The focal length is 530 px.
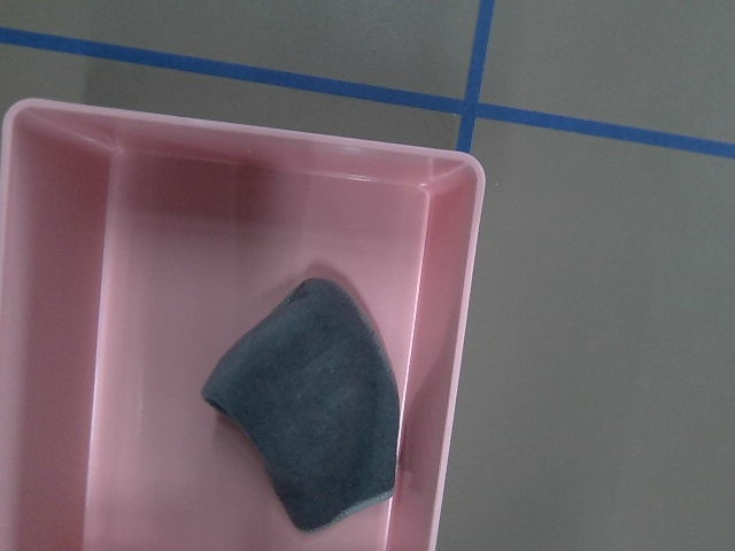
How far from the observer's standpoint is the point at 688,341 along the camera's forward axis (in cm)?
40.0

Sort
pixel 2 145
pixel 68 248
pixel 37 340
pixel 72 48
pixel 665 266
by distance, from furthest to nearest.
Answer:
pixel 665 266 → pixel 72 48 → pixel 68 248 → pixel 37 340 → pixel 2 145

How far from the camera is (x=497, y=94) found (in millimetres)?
375

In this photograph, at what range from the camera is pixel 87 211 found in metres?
0.341

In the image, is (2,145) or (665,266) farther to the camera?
(665,266)

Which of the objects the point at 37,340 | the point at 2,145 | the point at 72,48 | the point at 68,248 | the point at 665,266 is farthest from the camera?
the point at 665,266

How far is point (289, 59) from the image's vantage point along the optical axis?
0.366 metres

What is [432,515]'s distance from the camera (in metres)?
0.299

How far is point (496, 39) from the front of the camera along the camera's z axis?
1.219ft

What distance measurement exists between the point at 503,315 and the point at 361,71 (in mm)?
202

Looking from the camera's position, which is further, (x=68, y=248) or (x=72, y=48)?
(x=72, y=48)

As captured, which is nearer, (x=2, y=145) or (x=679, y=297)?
(x=2, y=145)

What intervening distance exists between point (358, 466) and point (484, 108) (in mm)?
269

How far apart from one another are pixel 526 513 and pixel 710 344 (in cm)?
19.0

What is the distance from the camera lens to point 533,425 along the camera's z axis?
0.401 metres

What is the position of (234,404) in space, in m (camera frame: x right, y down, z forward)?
(-0.081, 0.079, 0.320)

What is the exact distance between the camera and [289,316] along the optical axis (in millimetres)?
344

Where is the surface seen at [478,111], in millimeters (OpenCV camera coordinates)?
(77, -115, 376)

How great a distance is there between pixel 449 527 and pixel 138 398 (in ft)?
0.822

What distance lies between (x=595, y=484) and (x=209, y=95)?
0.404m

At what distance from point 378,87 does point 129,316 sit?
0.237 m

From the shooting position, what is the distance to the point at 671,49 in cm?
37.8

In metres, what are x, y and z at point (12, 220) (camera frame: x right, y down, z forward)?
(-0.183, -0.027, 0.272)
